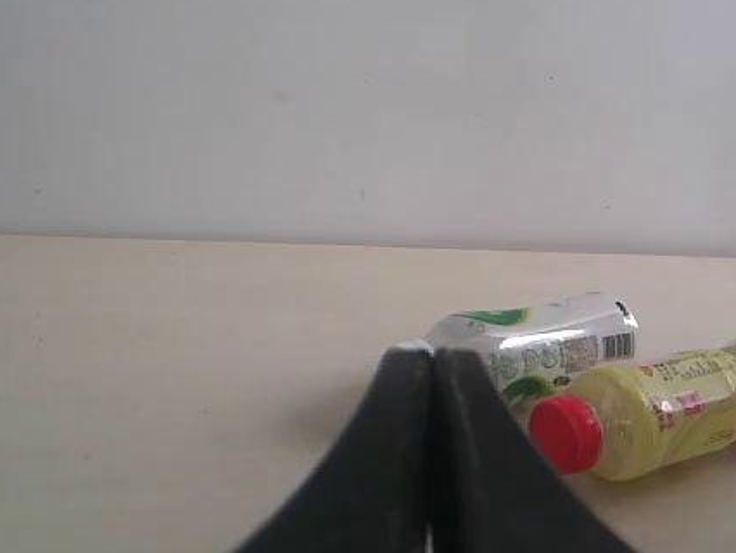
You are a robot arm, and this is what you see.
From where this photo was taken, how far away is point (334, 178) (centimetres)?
73.6

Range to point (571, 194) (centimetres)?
80.4

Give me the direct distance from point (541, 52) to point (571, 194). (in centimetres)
15.0

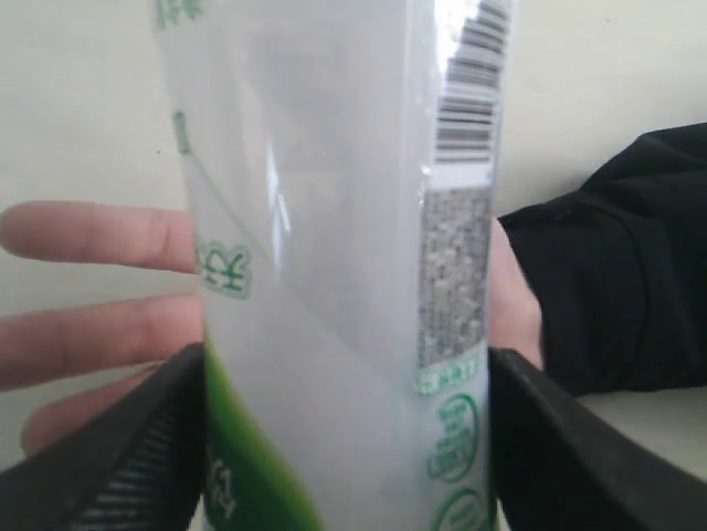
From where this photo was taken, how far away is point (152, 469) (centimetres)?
8.2

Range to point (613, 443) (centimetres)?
8.1

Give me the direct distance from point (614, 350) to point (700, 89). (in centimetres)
29.0

